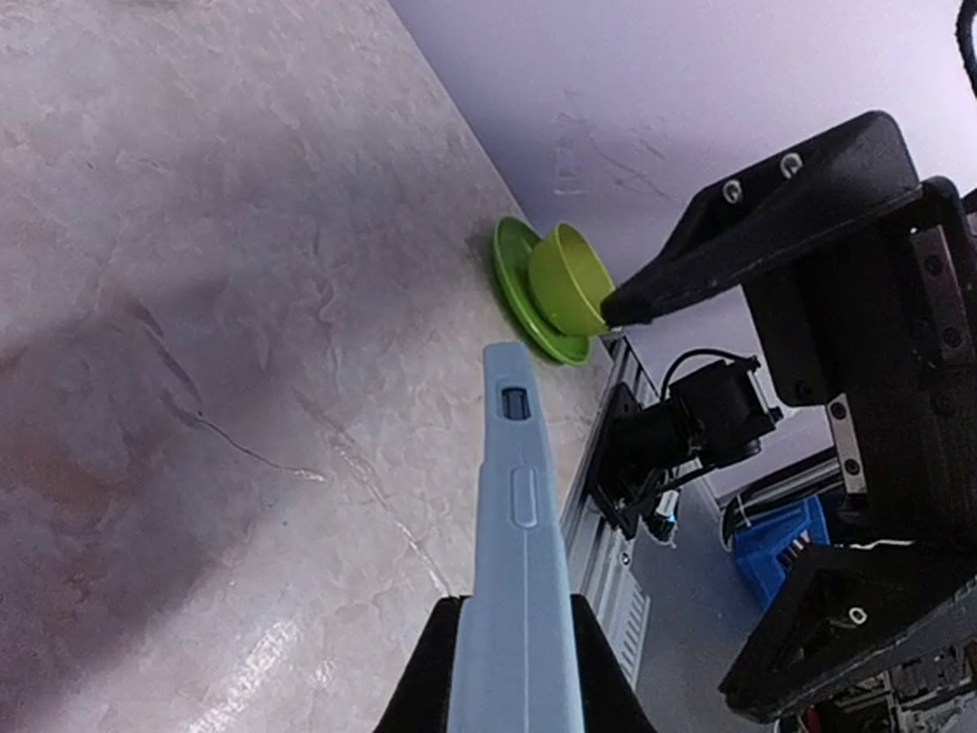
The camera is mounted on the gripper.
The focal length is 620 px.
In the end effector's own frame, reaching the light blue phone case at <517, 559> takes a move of 0.1 centimeters to the right, 2.5 centimeters up and 0.8 centimeters back.
